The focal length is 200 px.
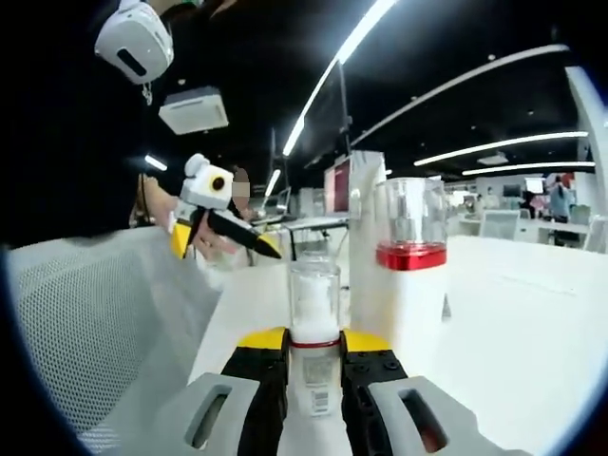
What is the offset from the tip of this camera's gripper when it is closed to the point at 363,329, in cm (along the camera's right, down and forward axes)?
(2.5, 1.7, 1.3)

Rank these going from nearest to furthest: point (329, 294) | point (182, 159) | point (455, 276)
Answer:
point (329, 294)
point (455, 276)
point (182, 159)

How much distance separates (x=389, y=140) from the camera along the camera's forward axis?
4.13m

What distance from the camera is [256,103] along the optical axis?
251.9 cm

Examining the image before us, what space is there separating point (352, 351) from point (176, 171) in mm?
6062

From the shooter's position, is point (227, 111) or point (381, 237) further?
point (227, 111)

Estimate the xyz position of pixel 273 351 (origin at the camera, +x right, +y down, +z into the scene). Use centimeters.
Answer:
(-1.9, 5.2, 7.8)

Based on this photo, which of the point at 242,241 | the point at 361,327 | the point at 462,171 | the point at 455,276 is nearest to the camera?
the point at 361,327

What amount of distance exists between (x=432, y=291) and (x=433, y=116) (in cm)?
411.0

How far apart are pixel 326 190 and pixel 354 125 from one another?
3340 millimetres

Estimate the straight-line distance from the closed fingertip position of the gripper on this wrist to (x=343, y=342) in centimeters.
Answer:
3.4

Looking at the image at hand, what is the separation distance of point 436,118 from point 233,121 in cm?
375.5

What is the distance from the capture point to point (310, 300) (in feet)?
0.33

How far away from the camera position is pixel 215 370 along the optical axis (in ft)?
0.53

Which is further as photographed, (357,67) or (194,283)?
(357,67)

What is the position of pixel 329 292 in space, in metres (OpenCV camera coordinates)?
(0.007, 0.029, 0.101)

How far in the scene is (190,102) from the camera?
69.59 inches

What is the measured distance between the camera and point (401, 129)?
353.4cm

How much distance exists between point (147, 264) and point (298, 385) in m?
0.28

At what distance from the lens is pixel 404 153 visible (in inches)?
189.96

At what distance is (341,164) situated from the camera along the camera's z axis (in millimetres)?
825

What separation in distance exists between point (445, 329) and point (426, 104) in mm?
3647

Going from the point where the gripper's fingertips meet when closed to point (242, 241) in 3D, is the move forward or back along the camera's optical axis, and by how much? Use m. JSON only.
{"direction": "forward", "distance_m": 0.172}

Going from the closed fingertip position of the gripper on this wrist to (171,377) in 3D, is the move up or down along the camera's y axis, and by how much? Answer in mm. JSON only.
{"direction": "down", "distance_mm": 115}

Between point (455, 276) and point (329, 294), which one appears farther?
point (455, 276)

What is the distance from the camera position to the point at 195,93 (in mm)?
1752

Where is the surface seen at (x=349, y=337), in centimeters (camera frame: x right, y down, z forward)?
(1.8, 5.4, 9.7)
